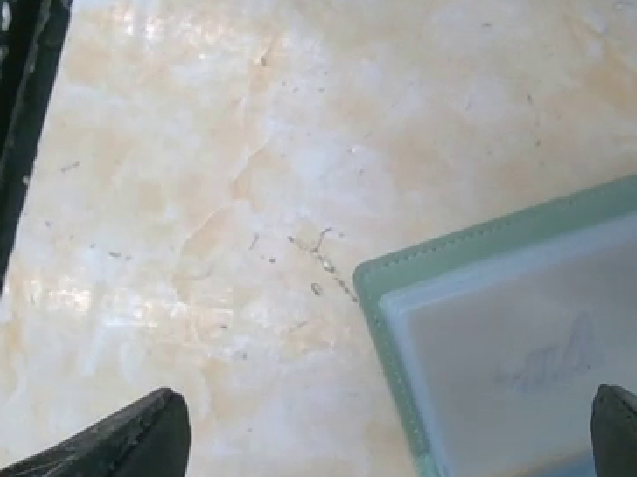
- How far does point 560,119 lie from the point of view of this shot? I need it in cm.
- 24.1 cm
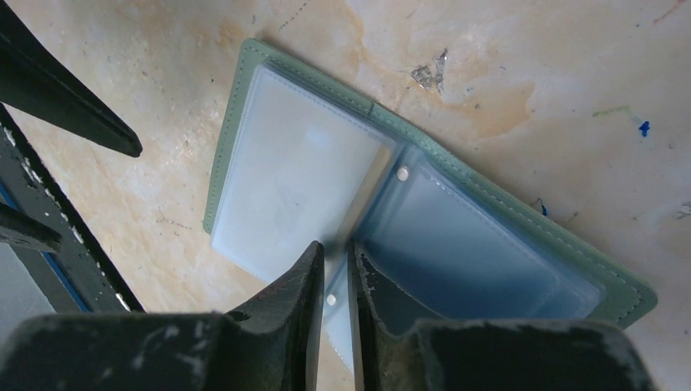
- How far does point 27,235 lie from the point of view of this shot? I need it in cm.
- 10.9 cm
